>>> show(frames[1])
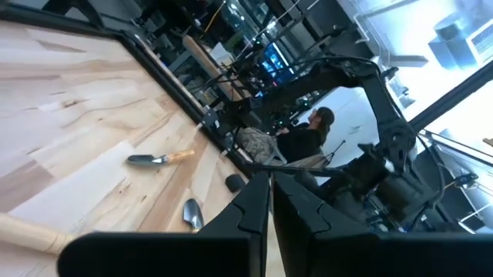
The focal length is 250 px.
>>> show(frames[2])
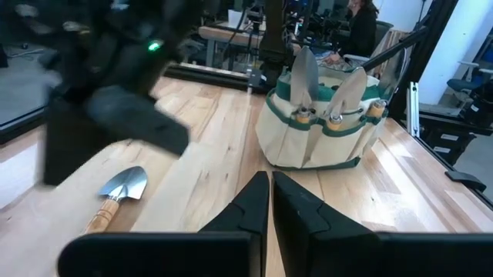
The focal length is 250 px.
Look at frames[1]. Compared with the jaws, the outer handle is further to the left in the image.
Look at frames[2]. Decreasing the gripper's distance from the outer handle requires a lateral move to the left.
